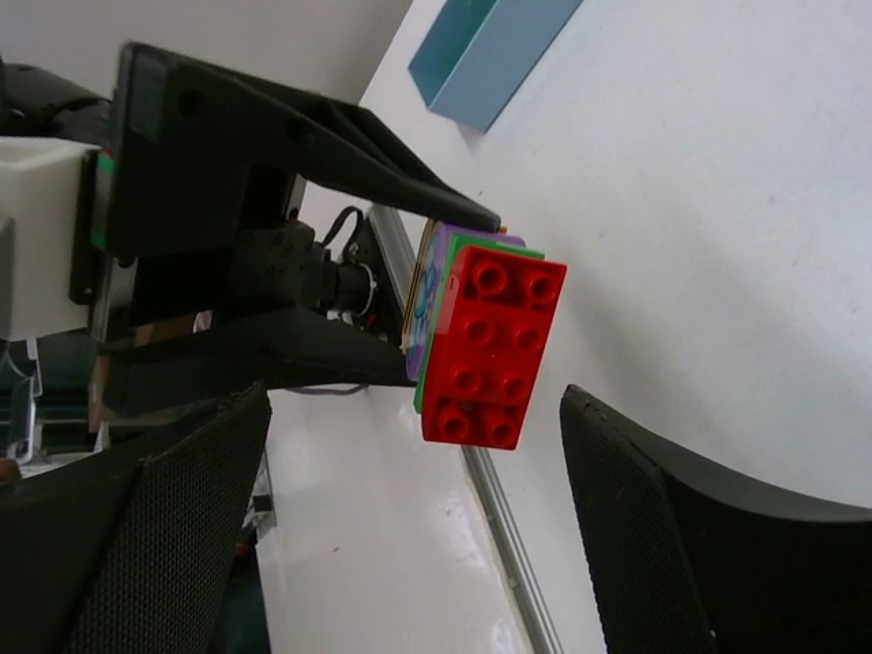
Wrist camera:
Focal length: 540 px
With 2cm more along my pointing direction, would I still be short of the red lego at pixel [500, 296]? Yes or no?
Yes.

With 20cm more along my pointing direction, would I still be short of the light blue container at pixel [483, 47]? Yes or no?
Yes.

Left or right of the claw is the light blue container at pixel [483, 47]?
Right.

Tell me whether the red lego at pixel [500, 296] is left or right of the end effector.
Right.

